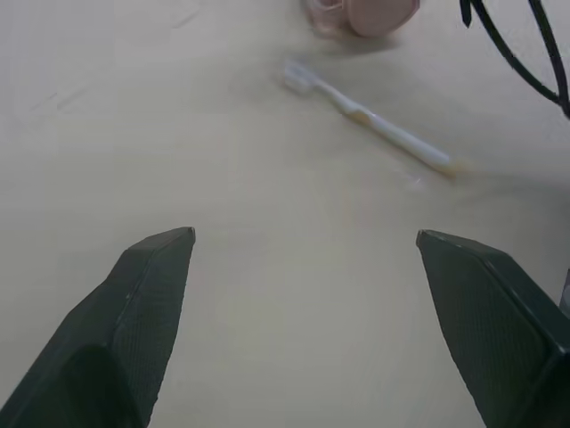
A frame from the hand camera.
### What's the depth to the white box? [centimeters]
Not in frame.

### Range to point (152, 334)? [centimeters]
Approximately 7.0 cm.

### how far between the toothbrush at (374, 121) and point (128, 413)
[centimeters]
Approximately 27.6 cm.

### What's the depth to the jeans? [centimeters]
Not in this picture.

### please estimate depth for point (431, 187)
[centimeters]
Approximately 27.3 cm.

